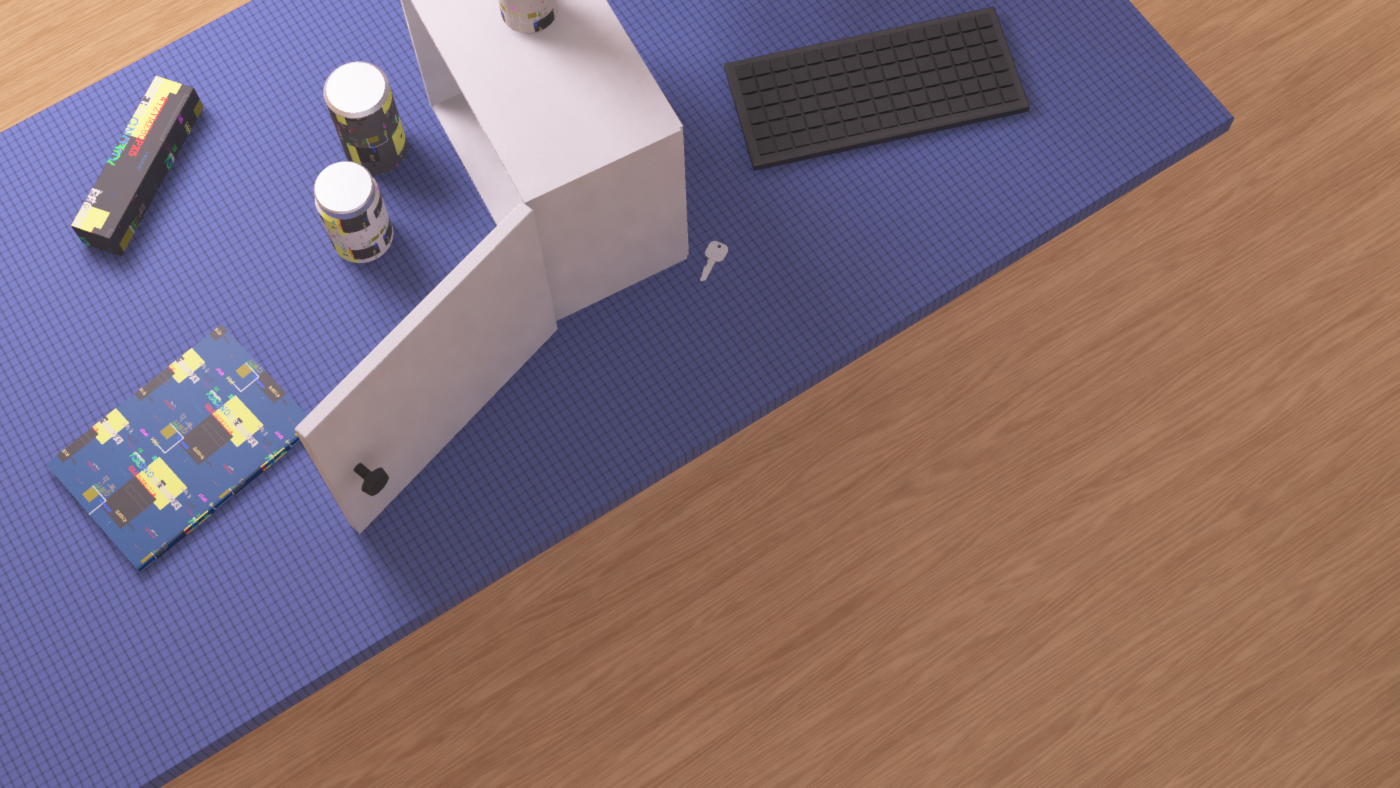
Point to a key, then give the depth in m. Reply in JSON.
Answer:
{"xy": [713, 257], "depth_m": 1.905}

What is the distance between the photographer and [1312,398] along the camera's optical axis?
2.57 m

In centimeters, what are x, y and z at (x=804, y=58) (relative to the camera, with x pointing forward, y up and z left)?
(198.4, 35.9, -11.2)

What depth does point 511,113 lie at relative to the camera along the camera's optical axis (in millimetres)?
1685

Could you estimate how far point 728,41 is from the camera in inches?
79.15

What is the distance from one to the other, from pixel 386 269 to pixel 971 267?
23.65 inches

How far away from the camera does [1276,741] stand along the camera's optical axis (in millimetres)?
2385

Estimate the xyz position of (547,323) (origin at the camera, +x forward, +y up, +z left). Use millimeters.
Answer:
(1844, 70, 152)

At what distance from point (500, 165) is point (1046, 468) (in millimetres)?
964

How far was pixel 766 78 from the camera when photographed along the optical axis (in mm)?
1972

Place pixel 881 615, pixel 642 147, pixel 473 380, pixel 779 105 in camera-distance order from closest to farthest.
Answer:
pixel 642 147 → pixel 473 380 → pixel 779 105 → pixel 881 615

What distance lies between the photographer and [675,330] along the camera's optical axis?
6.158 ft

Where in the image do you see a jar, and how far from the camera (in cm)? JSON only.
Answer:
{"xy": [353, 212], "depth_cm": 181.6}

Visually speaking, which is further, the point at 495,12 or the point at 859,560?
the point at 859,560

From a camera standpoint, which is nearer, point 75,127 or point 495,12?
point 495,12

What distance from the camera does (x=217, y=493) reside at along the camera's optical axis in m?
1.80

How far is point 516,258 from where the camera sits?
1.68 m

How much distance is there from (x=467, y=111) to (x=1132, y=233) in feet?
3.67

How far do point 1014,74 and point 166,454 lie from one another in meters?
0.96
